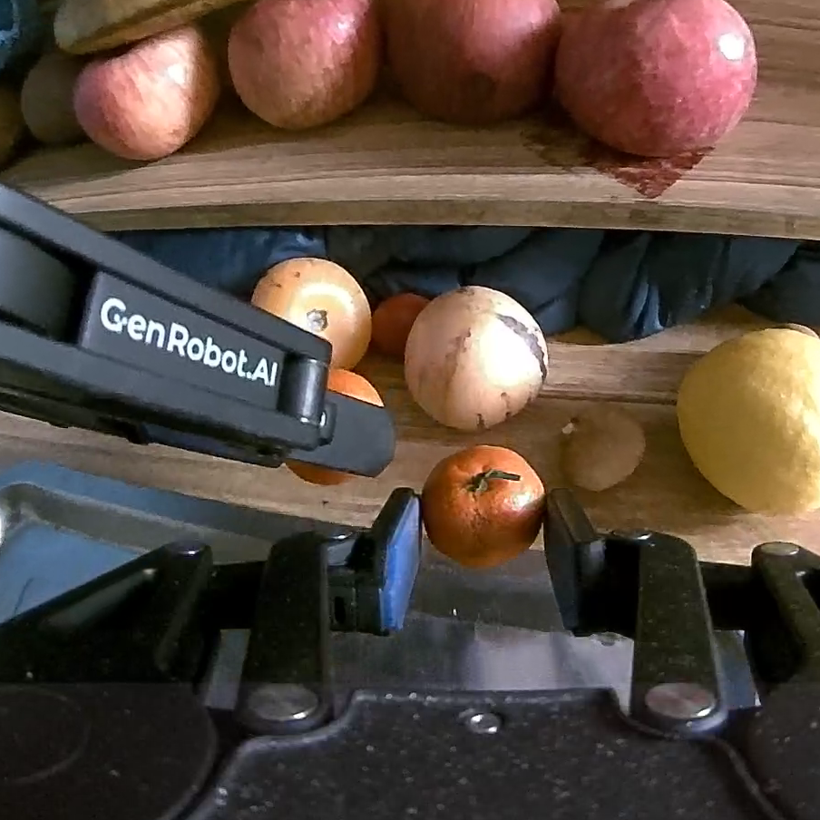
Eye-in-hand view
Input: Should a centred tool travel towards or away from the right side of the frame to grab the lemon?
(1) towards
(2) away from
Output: 1
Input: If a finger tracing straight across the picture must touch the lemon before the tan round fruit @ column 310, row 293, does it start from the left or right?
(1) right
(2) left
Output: 1
